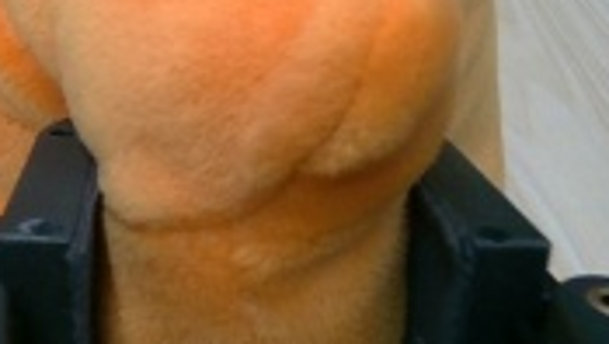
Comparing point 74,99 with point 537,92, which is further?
point 537,92

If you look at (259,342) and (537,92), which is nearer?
(259,342)

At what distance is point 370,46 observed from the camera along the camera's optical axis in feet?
0.232

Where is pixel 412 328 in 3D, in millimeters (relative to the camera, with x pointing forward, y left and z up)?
(87, -11, -17)

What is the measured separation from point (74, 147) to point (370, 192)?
0.033m

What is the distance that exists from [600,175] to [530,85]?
3.8 centimetres

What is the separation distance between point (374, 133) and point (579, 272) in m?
0.166

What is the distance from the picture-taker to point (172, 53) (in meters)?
0.068

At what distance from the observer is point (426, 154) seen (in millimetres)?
84

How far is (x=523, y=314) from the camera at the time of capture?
0.257 feet

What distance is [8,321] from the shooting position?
0.204ft

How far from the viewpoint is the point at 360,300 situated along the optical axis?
8.3 cm

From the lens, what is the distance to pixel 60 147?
0.083 metres

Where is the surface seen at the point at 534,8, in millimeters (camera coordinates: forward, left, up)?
(294, -82, 61)

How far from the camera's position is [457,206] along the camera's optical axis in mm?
82

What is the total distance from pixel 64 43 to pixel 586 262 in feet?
0.606

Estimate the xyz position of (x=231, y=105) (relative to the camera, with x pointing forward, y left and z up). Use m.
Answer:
(0.069, 0.007, 0.006)

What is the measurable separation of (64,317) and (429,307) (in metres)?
0.037

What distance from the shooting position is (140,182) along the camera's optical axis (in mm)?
72

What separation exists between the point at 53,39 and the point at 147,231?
23mm
